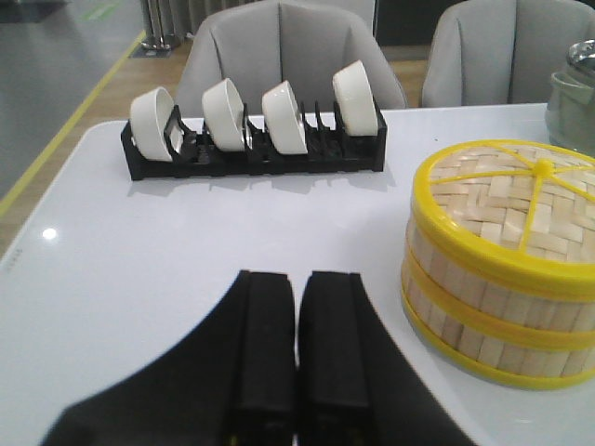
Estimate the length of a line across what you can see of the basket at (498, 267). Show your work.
Physical size ≈ 24.4 cm
Opposite edges: (498, 140), (498, 381)
Size in pixels = 381 − 140 = 241 px
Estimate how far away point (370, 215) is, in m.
0.644
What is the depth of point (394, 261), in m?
0.565
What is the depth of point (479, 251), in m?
0.371
